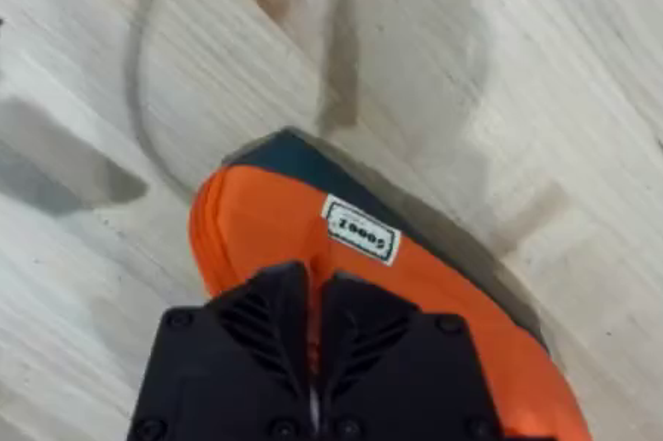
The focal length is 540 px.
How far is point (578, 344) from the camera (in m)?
0.311
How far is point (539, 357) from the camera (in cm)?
23.7
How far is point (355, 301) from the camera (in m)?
0.178
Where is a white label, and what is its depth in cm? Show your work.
Pixel: (355, 227)
Edges: (323, 211), (397, 251)
Size in pixels = √((397 − 323)² + (251 − 211)²) = 84 px
Physical size ≈ 3.6 cm
Depth = focal length × physical size / size in pixels = 540 × 3.6 / 84 = 23.1 cm
